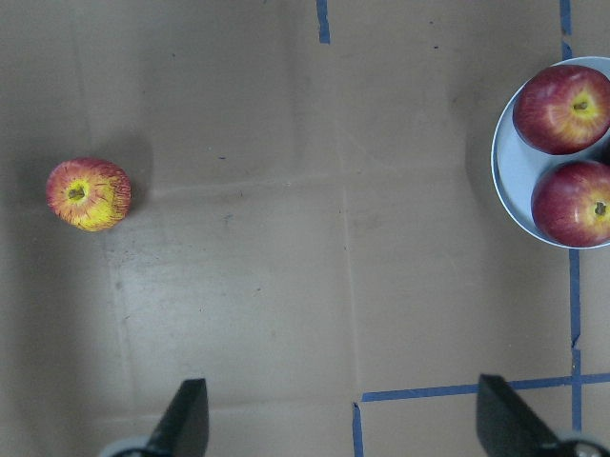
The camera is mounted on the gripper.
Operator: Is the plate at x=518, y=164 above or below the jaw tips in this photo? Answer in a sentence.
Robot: The plate at x=518, y=164 appears above the jaw tips in the photo.
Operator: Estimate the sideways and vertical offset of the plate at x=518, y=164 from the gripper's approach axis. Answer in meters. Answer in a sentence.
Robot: Aligning the claw with the plate at x=518, y=164 in the end effector's frame takes 0.195 m right and 0.094 m up.
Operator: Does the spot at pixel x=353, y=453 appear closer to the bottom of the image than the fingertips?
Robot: Yes.
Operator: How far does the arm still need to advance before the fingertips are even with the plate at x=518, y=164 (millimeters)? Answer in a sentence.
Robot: The axial distance from the jaws to the plate at x=518, y=164 is 292 mm.
